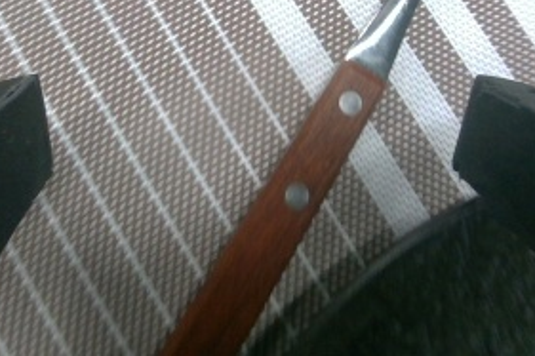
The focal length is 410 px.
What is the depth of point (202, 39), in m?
0.11
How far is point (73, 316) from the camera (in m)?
0.10
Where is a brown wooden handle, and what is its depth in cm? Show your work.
Location: (219, 318)
Opposite edges: (254, 205), (302, 235)
Apparent span = sqrt((302 - 254)**2 + (235 - 205)**2) = 57 px
Physical span ~ 1.2 cm
Distance from the camera = focal length * physical span / apparent span = 410 * 1.2 / 57 = 8.6 cm
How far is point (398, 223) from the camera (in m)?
0.11
